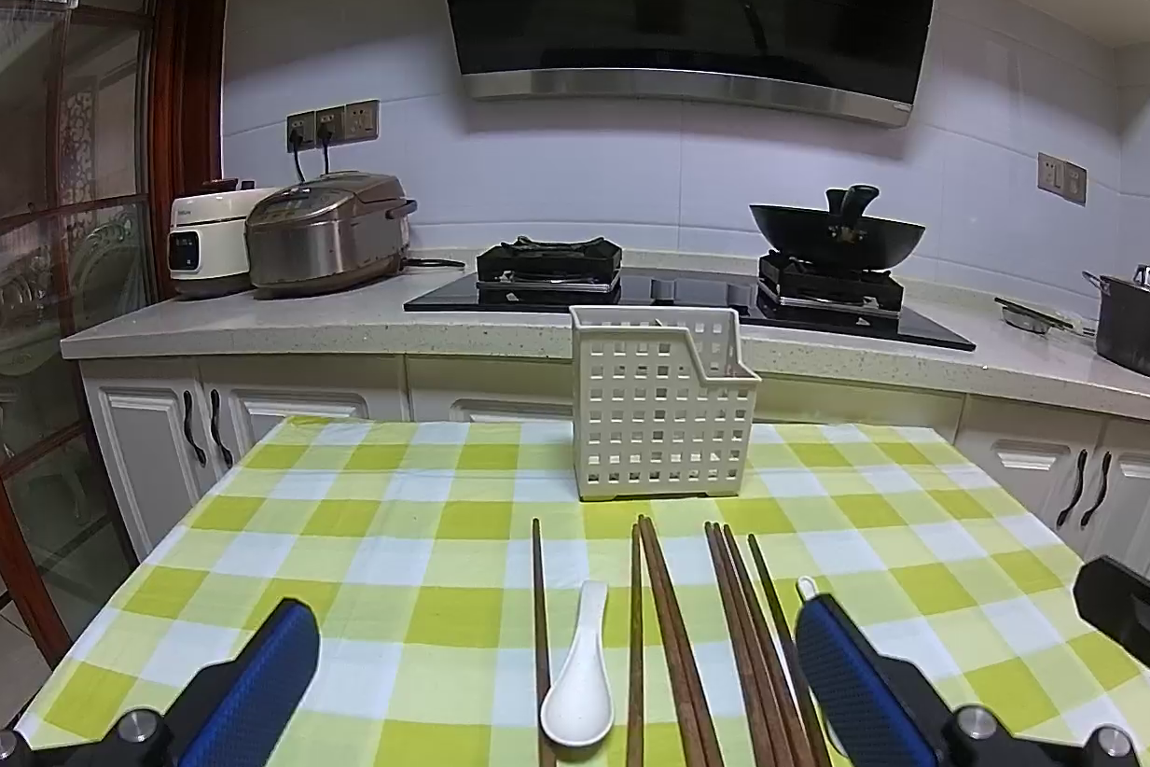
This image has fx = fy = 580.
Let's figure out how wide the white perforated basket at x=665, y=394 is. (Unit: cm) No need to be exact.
It measures about 15 cm.
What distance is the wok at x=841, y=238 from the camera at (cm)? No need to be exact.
Somewhere near 72 cm.
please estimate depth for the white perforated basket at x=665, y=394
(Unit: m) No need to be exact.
About 0.44 m.
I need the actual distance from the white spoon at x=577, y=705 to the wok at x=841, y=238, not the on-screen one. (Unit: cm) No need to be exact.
It comes to 74 cm.
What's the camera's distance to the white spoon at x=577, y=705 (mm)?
Estimated at 264 mm.
